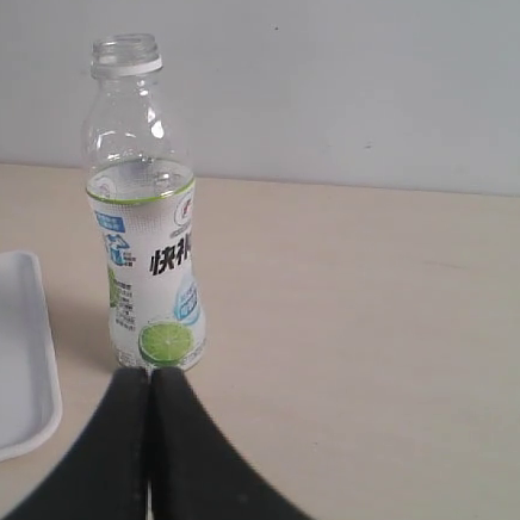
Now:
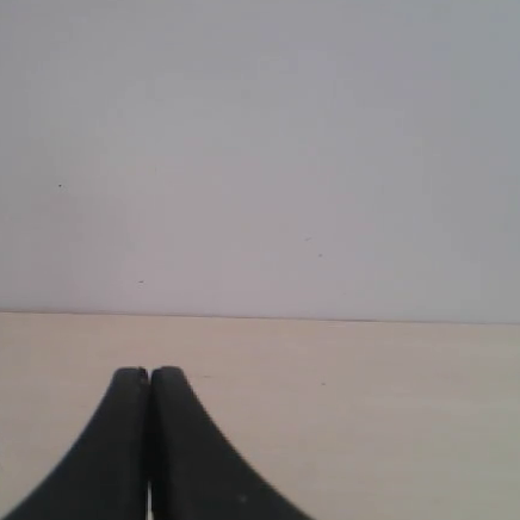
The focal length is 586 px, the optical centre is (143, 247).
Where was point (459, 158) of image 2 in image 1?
out of view
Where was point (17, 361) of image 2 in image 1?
[221, 232]
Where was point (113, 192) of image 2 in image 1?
[344, 35]
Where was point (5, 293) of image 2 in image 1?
[206, 157]
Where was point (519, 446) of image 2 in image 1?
out of view
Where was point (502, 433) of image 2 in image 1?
out of view
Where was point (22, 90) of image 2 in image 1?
out of view
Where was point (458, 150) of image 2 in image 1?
out of view
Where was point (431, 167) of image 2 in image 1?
out of view
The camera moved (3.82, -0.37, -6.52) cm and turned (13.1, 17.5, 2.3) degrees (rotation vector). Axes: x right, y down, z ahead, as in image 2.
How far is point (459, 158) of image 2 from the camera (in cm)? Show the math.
Match in image 1: out of view, so can't triangulate
Depth by eye ≈ 65.0 cm
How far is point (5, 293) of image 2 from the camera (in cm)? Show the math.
Match in image 1: (206, 157)
Lens distortion: small
Without the rotation = (206, 157) rotated by (-13.1, -17.5, -2.3) degrees = (24, 294)
Disparity in x = 24 - 5 = 19 px
Pixels from centre = 24 - 143 = -119 px
Depth = (focal length × move right - pixels from centre × move ahead) / disparity = (586 × 3.82 - (-119) × (-6.52)) / 19 = (2238.52 - 775.88) / 19 = 1462.64 / 19 = 77.0 cm
